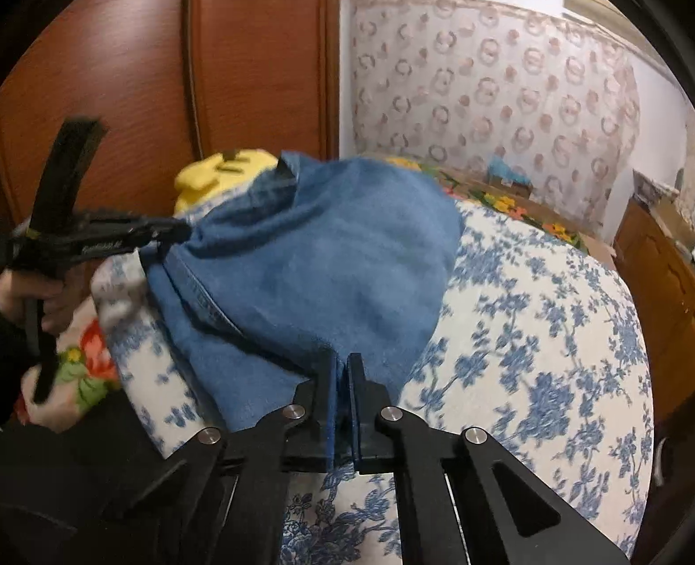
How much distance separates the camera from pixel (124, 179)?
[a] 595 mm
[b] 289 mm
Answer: a
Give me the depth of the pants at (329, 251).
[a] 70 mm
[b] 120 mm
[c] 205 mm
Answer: c
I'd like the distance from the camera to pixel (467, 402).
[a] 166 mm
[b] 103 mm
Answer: a
